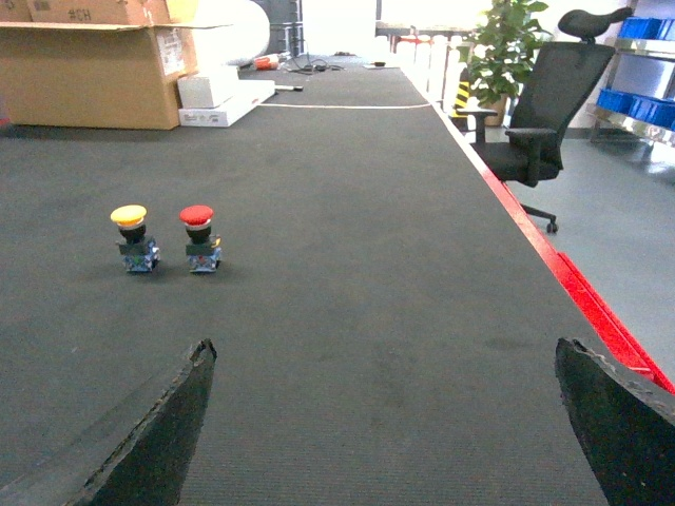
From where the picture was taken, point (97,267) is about 53.9 cm away.
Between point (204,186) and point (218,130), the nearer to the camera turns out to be point (204,186).
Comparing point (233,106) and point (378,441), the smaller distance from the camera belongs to point (378,441).
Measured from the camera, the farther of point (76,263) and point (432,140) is point (432,140).
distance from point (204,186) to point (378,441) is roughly 62.5 cm
